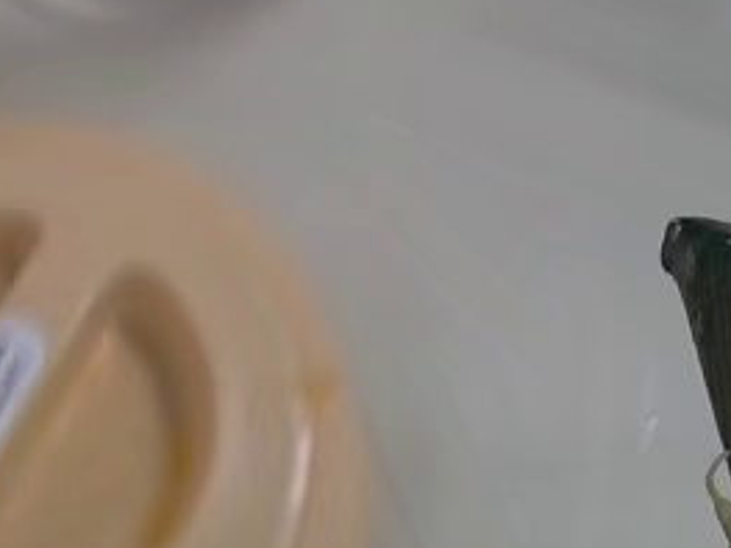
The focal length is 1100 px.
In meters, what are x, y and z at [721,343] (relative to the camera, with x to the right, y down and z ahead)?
(0.029, 0.006, 0.099)

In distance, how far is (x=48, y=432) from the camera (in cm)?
20.9

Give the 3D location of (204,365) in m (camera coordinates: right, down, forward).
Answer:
(-0.031, 0.018, 0.211)

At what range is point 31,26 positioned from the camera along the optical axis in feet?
0.871

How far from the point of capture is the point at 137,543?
20.0 centimetres

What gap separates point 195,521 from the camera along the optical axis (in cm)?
20.1

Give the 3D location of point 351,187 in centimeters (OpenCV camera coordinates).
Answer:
(-0.3, -2.0, 26.0)

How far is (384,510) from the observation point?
224 millimetres

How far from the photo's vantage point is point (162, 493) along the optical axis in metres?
0.205

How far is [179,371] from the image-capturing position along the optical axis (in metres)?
0.211

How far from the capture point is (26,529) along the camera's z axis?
0.654 feet

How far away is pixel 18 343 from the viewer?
209mm
